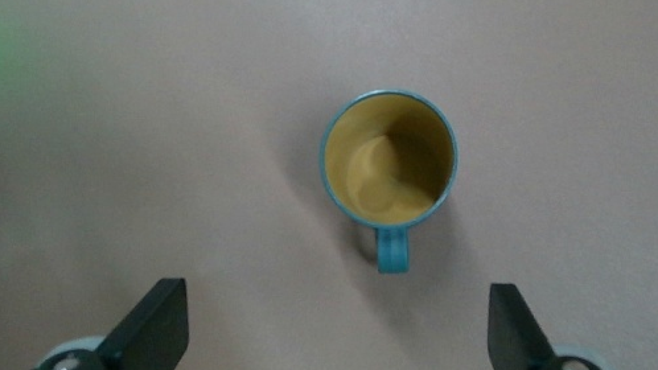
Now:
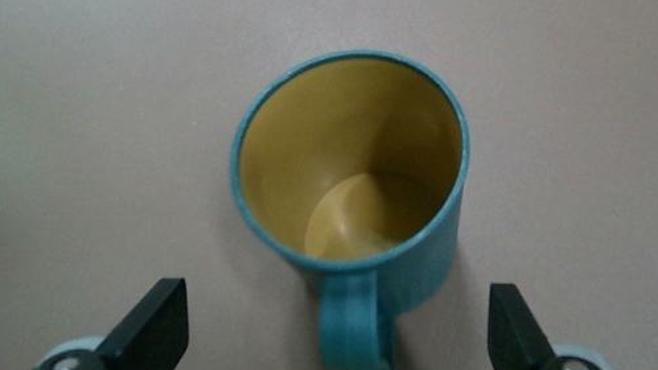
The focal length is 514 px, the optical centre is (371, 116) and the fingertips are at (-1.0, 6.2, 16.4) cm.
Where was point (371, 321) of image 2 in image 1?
[404, 251]
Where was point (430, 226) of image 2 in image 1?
[436, 205]
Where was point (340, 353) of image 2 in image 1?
[389, 267]
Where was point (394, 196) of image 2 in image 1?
[404, 152]
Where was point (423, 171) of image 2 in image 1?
[426, 141]
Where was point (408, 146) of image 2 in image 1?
[416, 127]
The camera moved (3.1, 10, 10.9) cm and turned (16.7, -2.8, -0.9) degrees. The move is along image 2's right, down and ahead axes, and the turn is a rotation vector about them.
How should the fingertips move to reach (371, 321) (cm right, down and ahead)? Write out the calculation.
Same point in image 1: (404, 251)
Lens distortion: small
Without the rotation = (404, 251) rotated by (-16.7, 2.8, 0.9) degrees = (432, 432)
Disparity in y = 432 - 321 = 111 px
Pixels from centre = 432 - 116 = 316 px
Depth = (focal length * move down - pixels from centre * move ahead) / disparity = (514 * 10 - 316 * 10.9) / 111 = (5140 - 3444.4) / 111 = 1695.6 / 111 = 15.3 cm
Right of the camera = (x - centre x) * depth / focal length = (371 - 371) * 15.3 / 514 = 0.0 cm
Down from the camera = (y - centre y) * depth / focal length = (321 - 116) * 15.3 / 514 = 6.1 cm
From the fingertips = (right, down, depth) - fingertips = (0.0, 6.1, 15.3) - (-1.0, 6.2, 16.4) = (1.0, -0.1, -1.1) cm
Would the fingertips close on that exact spot? yes
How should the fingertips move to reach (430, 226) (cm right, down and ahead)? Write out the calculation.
Same point in image 1: (436, 205)
Lens distortion: small
Without the rotation = (436, 205) rotated by (-16.7, 2.8, 0.9) degrees = (467, 375)
Disparity in y = 375 - 226 = 149 px
Pixels from centre = 375 - 116 = 259 px
Depth = (focal length * move down - pixels from centre * move ahead) / disparity = (514 * 10 - 259 * 10.9) / 149 = (5140 - 2823.1) / 149 = 2316.9 / 149 = 15.5 cm
Right of the camera = (x - centre x) * depth / focal length = (430 - 371) * 15.5 / 514 = 1.8 cm
Down from the camera = (y - centre y) * depth / focal length = (226 - 116) * 15.5 / 514 = 3.3 cm
From the fingertips = (right, down, depth) - fingertips = (1.8, 3.3, 15.5) - (-1.0, 6.2, 16.4) = (2.8, -2.9, -0.9) cm
Would the fingertips close on that exact spot? no
